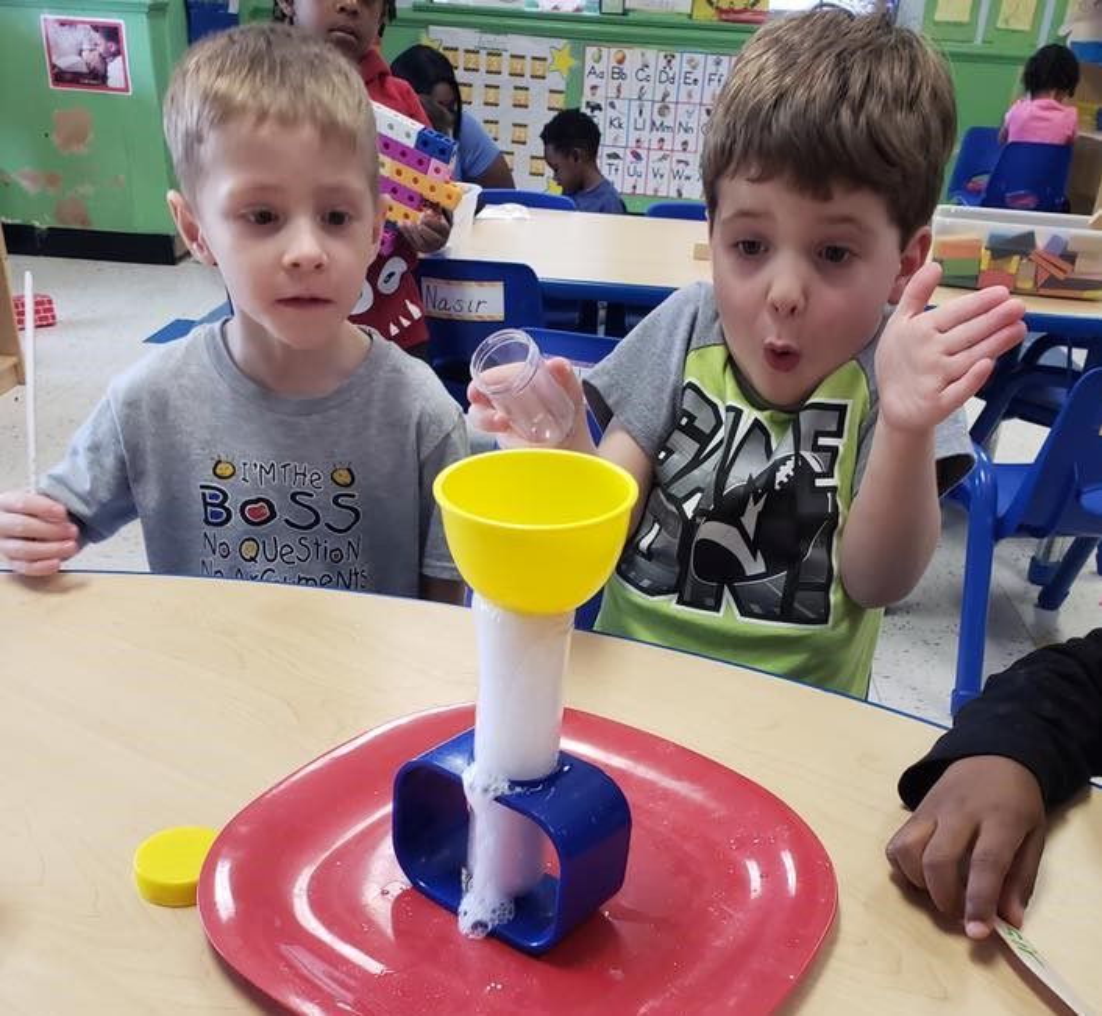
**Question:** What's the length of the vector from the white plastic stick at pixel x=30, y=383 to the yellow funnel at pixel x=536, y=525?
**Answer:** The distance is about 471 mm.

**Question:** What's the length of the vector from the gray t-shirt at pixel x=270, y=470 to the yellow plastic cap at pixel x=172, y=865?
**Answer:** The distance is about 445 mm.

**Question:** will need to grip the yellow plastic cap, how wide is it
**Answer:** About 41 mm.

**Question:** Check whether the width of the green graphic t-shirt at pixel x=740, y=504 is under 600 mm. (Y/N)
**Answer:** Y

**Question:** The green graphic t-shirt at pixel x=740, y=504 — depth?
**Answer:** Roughly 1062 mm.

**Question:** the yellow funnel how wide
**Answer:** 76 mm, roughly.

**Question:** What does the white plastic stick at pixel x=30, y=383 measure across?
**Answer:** Somewhere near 6 mm.

